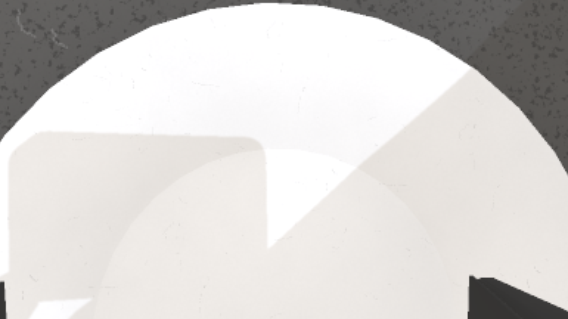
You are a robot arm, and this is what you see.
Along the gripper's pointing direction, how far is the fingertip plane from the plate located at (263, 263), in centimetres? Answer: 5.1 cm or so.
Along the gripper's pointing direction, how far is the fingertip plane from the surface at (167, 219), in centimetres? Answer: 5.1 cm or so.
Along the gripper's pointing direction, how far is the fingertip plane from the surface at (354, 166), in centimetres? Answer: 6.0 cm or so.
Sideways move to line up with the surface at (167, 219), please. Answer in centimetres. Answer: Around 2.0 cm to the left.
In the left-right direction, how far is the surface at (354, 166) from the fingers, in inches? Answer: About 1.5 in to the right.
